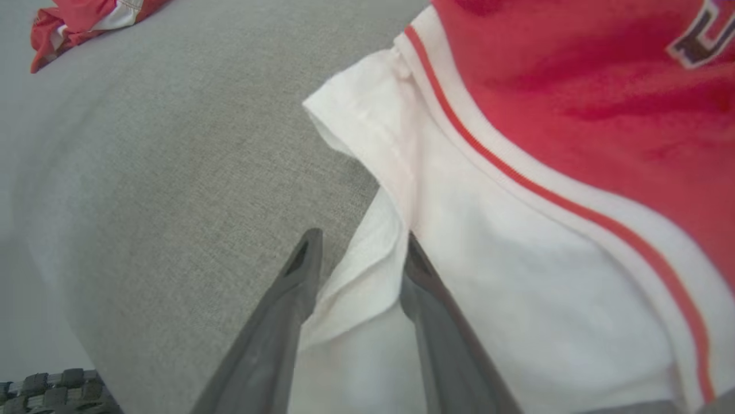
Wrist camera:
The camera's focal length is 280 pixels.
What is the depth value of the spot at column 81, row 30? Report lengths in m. Its depth is about 0.298 metres.
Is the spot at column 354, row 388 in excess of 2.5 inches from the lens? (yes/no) yes
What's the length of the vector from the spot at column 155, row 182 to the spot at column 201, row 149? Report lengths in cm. ~3.3 centimetres
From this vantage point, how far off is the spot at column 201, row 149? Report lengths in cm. Looks like 16.8 centimetres.
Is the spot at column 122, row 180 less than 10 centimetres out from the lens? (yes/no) no
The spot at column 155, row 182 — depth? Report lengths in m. 0.164 metres from the camera.
